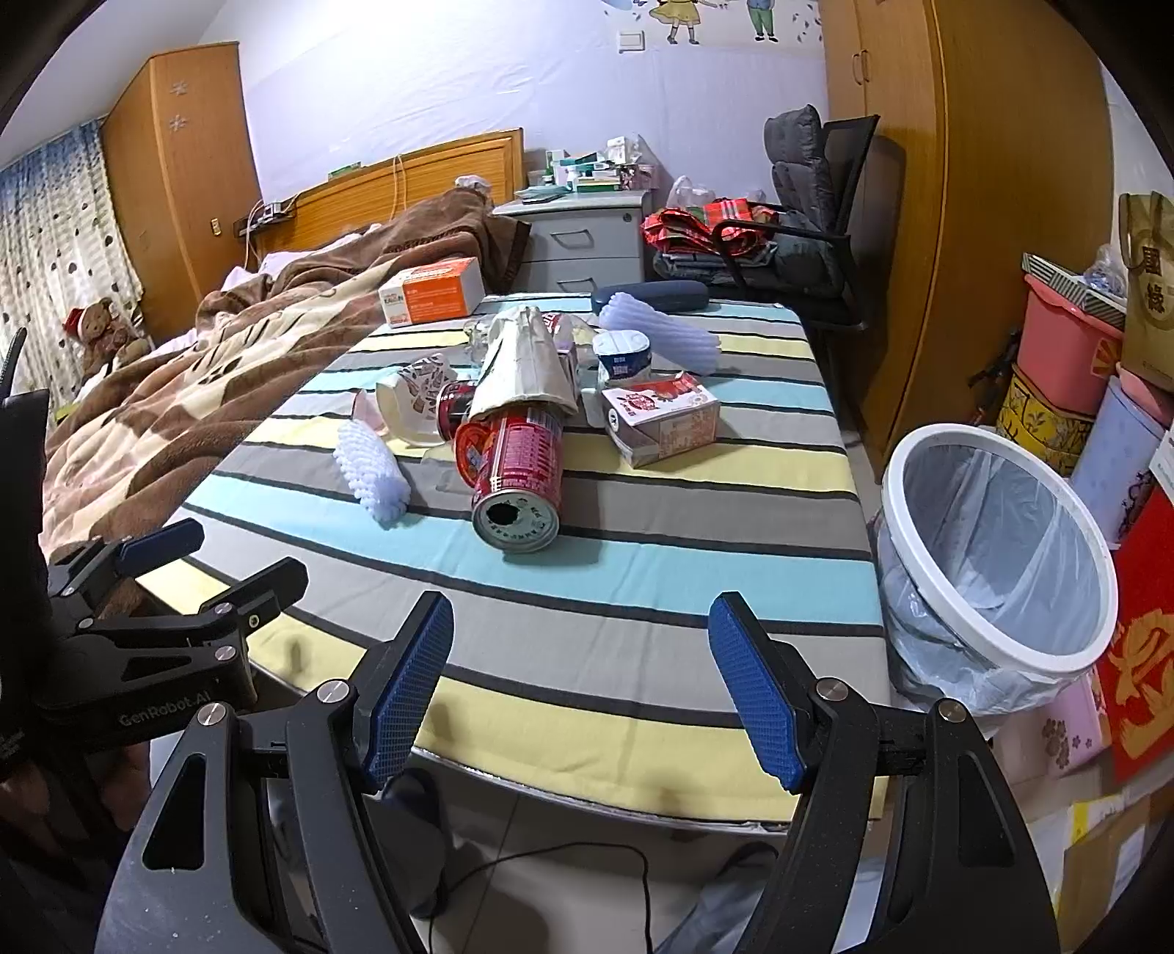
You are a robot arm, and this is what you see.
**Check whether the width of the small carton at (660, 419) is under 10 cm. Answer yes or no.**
yes

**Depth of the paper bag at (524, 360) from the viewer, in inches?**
11.0 in

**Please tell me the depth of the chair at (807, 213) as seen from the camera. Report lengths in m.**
0.749 m

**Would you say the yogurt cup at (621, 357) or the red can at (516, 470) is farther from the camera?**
the yogurt cup

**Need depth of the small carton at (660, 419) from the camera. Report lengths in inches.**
11.3 in

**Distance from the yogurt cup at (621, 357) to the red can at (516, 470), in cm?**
13.3 cm

